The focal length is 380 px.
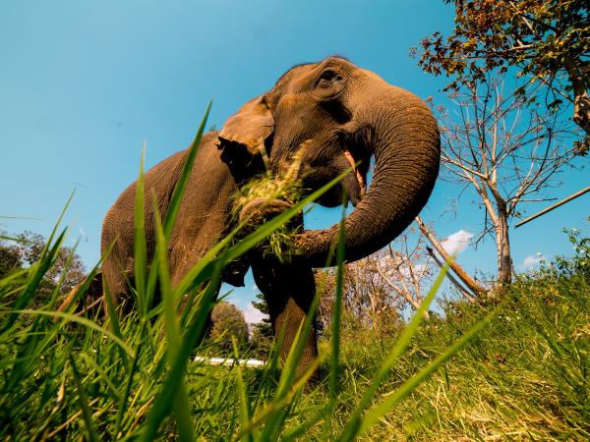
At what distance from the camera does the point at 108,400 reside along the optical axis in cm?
106

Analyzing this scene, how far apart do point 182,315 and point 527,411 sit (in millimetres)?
1567

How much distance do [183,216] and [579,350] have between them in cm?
335

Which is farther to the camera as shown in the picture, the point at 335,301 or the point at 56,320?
the point at 56,320

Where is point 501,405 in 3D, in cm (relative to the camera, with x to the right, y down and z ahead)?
(90, 80, 166)

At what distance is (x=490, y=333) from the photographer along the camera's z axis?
2822 mm

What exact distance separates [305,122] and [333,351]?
147 inches

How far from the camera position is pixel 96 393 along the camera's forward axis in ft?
3.10

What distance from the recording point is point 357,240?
2740 millimetres

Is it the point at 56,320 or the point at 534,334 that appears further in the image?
the point at 534,334

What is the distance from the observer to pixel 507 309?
3102 millimetres

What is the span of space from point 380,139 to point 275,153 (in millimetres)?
1208

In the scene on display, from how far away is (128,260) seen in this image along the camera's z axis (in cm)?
532

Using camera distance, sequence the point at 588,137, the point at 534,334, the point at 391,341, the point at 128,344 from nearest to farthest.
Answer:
the point at 128,344, the point at 534,334, the point at 391,341, the point at 588,137

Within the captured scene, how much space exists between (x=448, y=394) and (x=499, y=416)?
0.32m

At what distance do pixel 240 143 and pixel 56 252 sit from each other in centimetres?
316

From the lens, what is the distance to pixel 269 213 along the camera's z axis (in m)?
2.71

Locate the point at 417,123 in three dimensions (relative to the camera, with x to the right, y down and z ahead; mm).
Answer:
(989, -790, 3068)

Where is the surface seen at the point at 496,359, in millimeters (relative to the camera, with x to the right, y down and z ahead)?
(1160, 803, 2191)

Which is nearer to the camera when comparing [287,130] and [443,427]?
[443,427]

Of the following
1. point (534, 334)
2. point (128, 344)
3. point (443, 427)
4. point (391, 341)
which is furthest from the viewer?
point (391, 341)

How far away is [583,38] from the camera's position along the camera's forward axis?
6.14 meters

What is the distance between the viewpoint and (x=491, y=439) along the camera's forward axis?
1469 mm
